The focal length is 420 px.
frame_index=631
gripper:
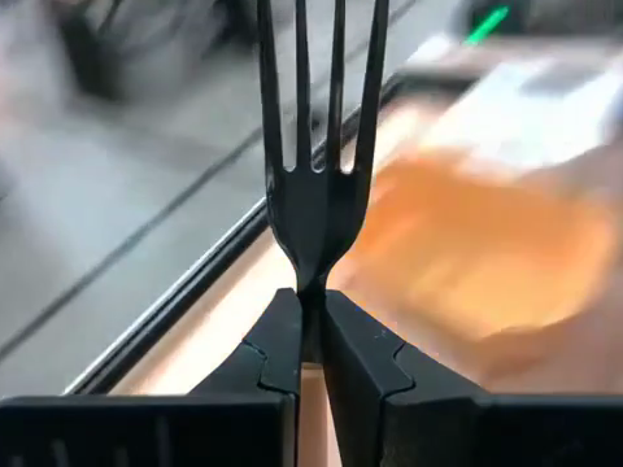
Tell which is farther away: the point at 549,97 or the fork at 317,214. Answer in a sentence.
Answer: Of the two, the point at 549,97 and the fork at 317,214, the farther is the point at 549,97.
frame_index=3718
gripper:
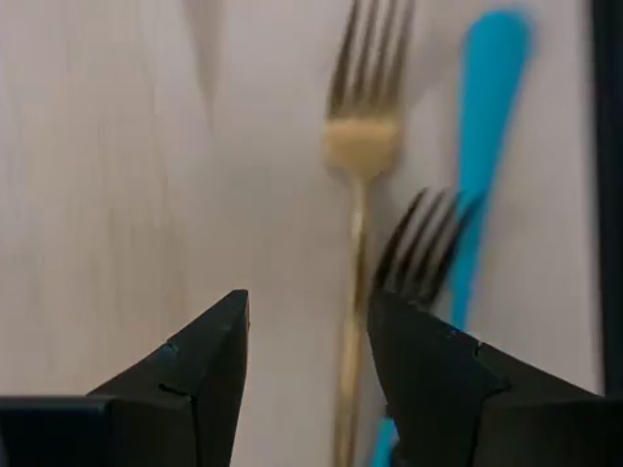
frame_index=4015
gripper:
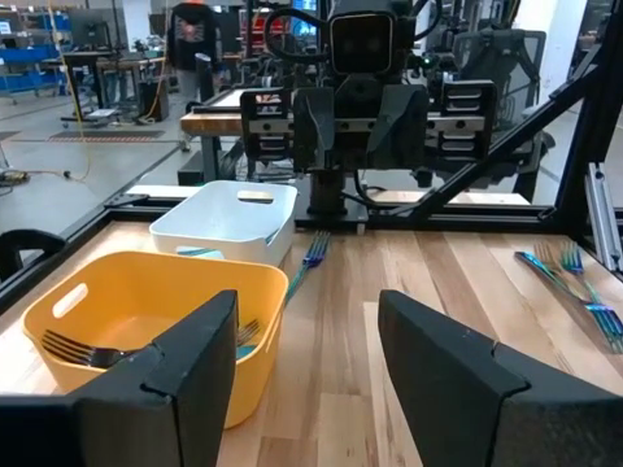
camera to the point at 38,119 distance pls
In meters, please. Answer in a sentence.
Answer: Relative to the camera, the point at 38,119 sits at a depth of 5.12 meters.
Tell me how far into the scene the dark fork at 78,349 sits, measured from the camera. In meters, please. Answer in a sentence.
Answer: The dark fork at 78,349 is at a depth of 0.37 meters.
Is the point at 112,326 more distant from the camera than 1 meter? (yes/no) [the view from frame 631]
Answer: yes
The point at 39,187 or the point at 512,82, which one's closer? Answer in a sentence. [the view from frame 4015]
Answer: Of the point at 39,187 and the point at 512,82, the one nearer the lens is the point at 512,82.
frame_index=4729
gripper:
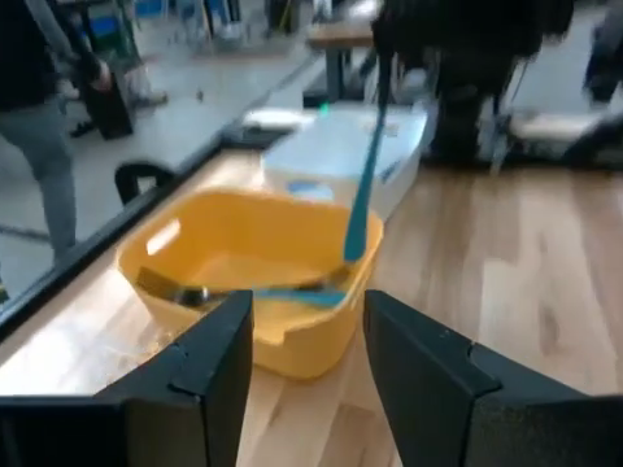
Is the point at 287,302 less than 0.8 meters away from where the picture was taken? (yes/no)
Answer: yes
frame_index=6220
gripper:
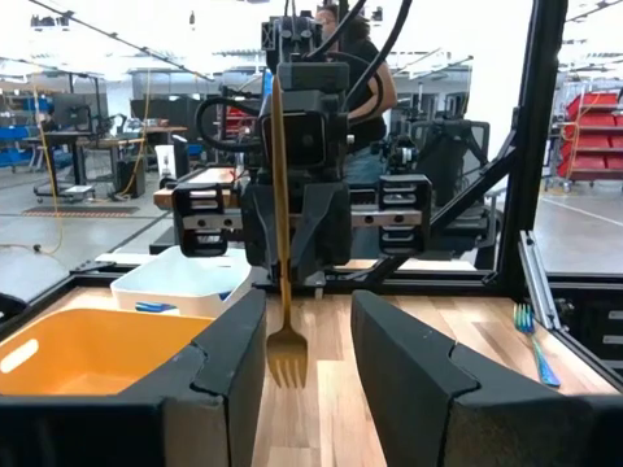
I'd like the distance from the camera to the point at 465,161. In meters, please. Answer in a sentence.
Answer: From the lens, the point at 465,161 is about 2.49 meters away.
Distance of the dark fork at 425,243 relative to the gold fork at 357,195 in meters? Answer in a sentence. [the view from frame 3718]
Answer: The actual distance between the gold fork at 357,195 and the dark fork at 425,243 is close to 0.03 meters.
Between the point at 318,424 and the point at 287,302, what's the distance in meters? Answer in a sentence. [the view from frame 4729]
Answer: The distance separating the point at 318,424 and the point at 287,302 is roughly 0.12 meters.
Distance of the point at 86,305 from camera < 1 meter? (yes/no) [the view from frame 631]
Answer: no
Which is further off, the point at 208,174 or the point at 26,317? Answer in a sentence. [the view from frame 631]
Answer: Out of the point at 208,174 and the point at 26,317, the one further from the camera is the point at 208,174.
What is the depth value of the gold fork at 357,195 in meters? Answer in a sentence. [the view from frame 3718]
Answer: The z-distance from the camera to the gold fork at 357,195 is 0.14 meters.
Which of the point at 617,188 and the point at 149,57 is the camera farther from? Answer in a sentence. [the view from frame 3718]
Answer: When the point at 617,188 and the point at 149,57 are compared by camera distance, the farther is the point at 617,188.
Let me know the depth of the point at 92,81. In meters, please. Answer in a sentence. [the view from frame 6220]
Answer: Measured from the camera, the point at 92,81 is 4.81 meters away.
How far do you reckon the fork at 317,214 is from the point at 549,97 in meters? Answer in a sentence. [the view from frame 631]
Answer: As the crow flies, the fork at 317,214 to the point at 549,97 is 0.46 meters.
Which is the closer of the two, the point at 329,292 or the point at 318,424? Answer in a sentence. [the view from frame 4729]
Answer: In the depth comparison of the point at 329,292 and the point at 318,424, the closer one is the point at 318,424.
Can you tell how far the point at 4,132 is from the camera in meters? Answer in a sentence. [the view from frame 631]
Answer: Looking through the camera, the point at 4,132 is about 2.99 meters away.
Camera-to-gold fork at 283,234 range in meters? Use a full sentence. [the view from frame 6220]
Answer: The distance from the camera to the gold fork at 283,234 comes out to 0.23 meters.
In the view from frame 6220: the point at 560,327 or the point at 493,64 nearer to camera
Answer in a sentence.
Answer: Out of the point at 560,327 and the point at 493,64, closest to the camera is the point at 560,327.
